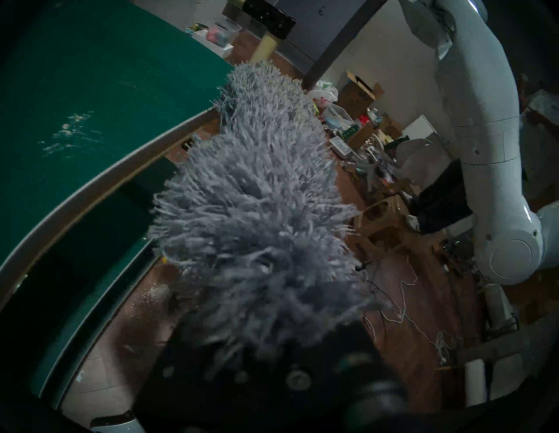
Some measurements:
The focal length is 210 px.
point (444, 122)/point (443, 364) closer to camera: point (443, 364)
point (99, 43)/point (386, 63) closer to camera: point (99, 43)
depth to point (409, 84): 9 feet
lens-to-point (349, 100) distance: 10 feet
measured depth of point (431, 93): 9 feet
